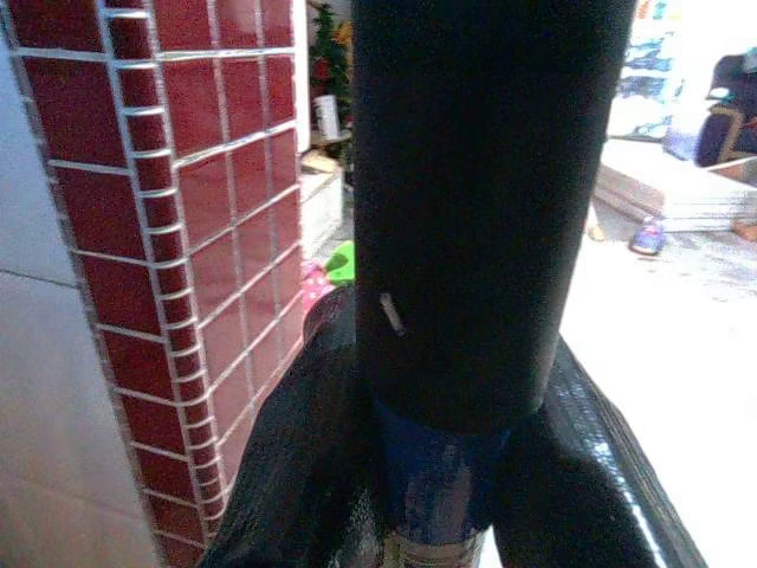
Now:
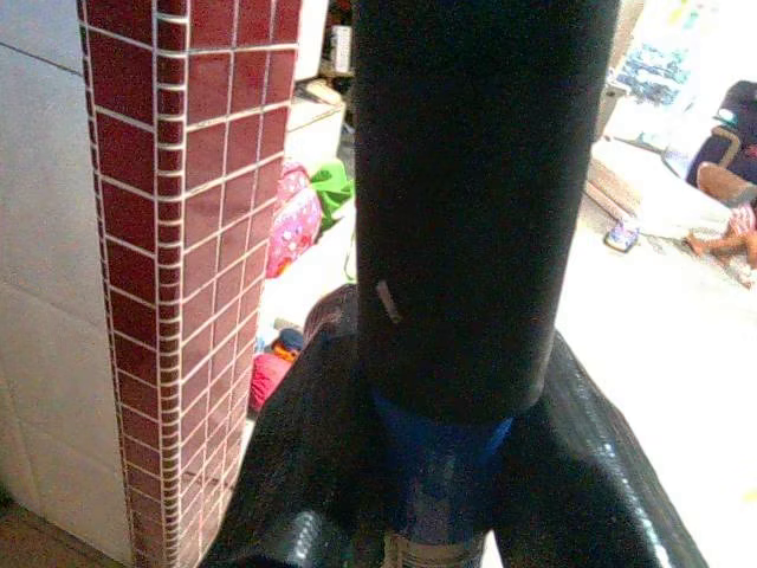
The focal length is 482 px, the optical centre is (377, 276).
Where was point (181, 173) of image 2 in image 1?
[204, 375]
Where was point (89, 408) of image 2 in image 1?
out of view
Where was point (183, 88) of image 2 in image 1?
[191, 295]
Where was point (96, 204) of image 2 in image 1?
[118, 415]
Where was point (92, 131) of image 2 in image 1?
[102, 350]
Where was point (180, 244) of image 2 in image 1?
[215, 441]
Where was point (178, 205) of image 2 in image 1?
[206, 406]
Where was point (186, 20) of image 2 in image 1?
[182, 232]
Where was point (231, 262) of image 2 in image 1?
hidden
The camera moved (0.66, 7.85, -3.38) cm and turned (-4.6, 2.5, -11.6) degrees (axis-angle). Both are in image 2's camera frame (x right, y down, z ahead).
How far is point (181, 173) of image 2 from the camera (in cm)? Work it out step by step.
Match in image 1: (204, 375)
Lens distortion: small
Without the rotation = (204, 375) rotated by (4.6, -2.5, 11.6) degrees = (169, 298)
Parallax in y = 298 − 173 = 125 px
Pixels from centre = 298 − 276 = 22 px
Depth = (focal length × move down − pixels from centre × move ahead) / parallax = (482 × 7.85 − 22 × (-3.38)) / 125 = (3783.7 − (-74.36)) / 125 = 3858.06 / 125 = 30.9 cm
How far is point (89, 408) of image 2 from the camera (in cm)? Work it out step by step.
Match in image 1: out of view, so can't triangulate
Depth ≈ 48.6 cm
